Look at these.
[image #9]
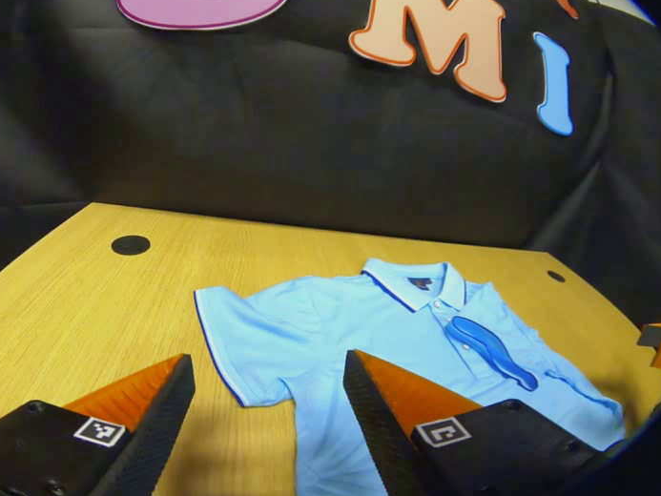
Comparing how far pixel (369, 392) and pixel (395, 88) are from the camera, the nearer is pixel (369, 392).
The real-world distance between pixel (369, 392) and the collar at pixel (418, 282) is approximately 333 mm.
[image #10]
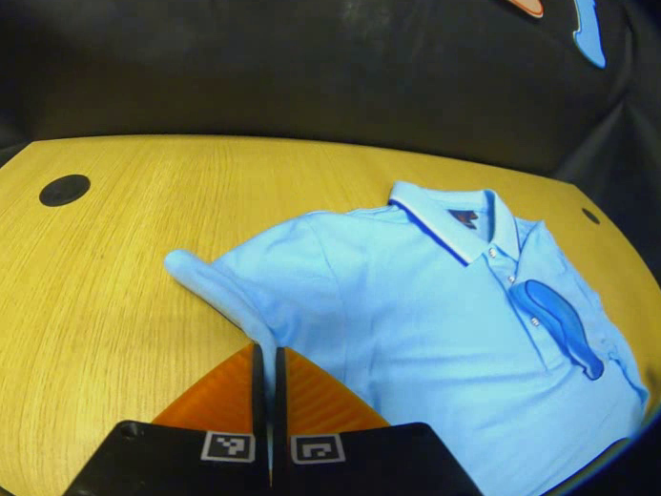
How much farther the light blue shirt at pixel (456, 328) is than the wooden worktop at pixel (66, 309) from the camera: 66 mm.
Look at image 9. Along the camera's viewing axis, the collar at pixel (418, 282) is 430 mm out.
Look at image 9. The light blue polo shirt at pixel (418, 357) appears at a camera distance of 282 mm.
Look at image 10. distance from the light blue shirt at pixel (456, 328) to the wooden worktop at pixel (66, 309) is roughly 253 mm
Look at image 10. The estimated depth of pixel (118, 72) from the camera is 219 mm.
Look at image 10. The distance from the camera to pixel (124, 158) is 260 mm.
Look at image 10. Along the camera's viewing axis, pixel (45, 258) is 145 mm out.
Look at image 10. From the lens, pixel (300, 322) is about 174 mm away.
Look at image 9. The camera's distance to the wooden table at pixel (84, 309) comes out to 217 mm.
